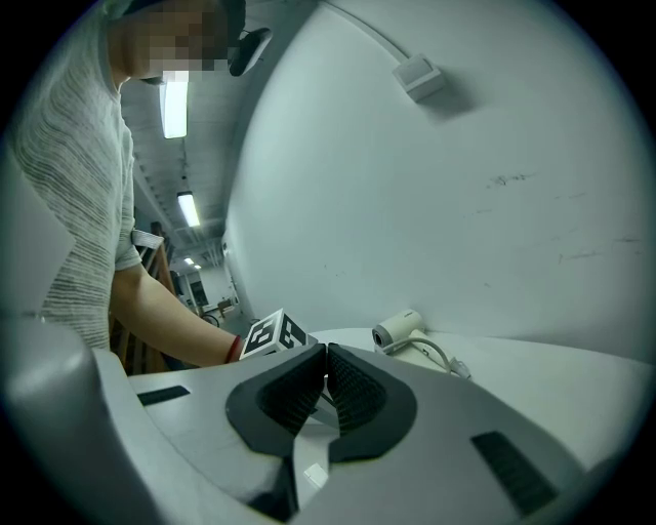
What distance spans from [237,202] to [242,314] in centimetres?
296.2

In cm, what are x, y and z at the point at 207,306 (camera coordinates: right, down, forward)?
(-328.7, 115.8, 351.2)

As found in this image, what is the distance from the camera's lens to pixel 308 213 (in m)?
0.62

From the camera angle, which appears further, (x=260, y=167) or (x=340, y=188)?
(x=260, y=167)

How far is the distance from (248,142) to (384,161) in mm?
1244

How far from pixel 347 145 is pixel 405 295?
459 millimetres

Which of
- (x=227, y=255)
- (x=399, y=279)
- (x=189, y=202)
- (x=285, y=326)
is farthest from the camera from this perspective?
(x=227, y=255)

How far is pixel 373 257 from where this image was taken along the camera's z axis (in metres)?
0.43

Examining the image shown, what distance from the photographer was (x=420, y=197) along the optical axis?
0.29m

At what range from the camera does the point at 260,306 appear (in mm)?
1883

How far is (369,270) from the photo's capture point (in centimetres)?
45.6

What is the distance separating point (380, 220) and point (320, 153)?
334 millimetres

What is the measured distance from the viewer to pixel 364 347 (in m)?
0.38

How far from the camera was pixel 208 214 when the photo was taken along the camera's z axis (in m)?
2.52

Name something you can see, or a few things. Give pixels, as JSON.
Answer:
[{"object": "small white box", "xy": [419, 73]}]

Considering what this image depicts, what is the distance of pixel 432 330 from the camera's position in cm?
33.7

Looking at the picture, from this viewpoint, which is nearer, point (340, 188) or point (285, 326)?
point (285, 326)

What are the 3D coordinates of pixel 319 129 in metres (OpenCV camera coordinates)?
(-0.031, -0.474, 0.444)
